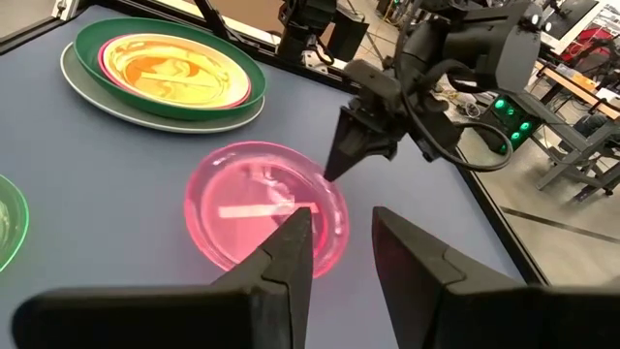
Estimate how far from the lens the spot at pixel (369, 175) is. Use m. Estimated at 0.473 m.
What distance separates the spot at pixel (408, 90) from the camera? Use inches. I'd say 12.3 in.
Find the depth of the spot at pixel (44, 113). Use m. Its depth is about 0.332 m.
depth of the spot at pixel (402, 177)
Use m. 0.503 m, roughly.
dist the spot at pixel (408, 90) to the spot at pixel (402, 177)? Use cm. Straight line: 21.7 cm.
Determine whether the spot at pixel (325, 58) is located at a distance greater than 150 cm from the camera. no
